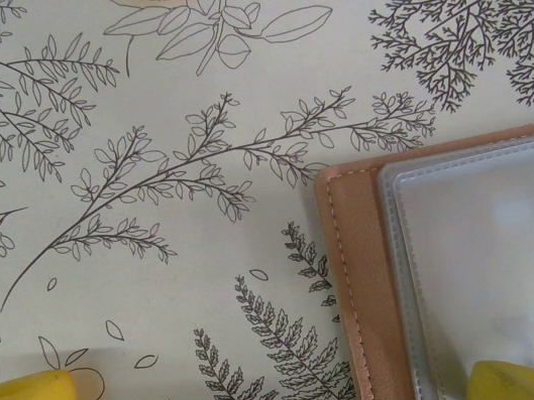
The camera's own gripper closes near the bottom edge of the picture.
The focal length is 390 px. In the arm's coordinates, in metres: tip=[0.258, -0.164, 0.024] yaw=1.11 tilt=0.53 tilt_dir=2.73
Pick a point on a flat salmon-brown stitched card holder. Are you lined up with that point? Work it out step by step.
Flat salmon-brown stitched card holder: at (352, 331)
Going straight down, the gripper lands at: (272, 373)
Gap right in the image: about 0.021 m
Gap up in the image: about 0.012 m
Image right, in the arm's axes = (cos(yaw), sin(yaw)) = (cos(1.11), sin(1.11)) = (0.445, 0.896)
Image up, in the arm's axes = (-sin(yaw), cos(yaw)) = (-0.896, 0.445)
Move = gap right * image right + gap up * image up = 0.021 * (0.445, 0.896) + 0.012 * (-0.896, 0.445) = (-0.001, 0.024) m
New position = tip + move = (0.258, -0.164) + (-0.001, 0.024) = (0.257, -0.140) m
Distance to move = sqrt((-0.001)^2 + 0.024^2) = 0.024 m
Lined up (within 0.02 m)? 0.024 >= 0.02, so no
